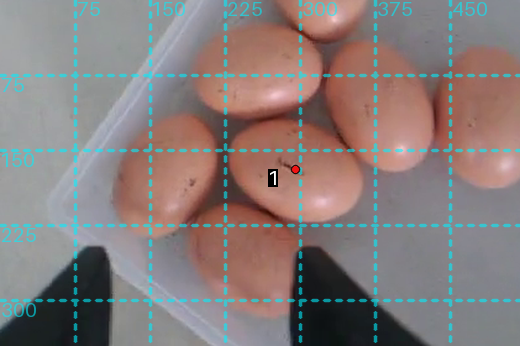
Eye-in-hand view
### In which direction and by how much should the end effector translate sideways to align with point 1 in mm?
right: 38 millimetres

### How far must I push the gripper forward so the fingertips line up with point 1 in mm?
approx. 125 millimetres

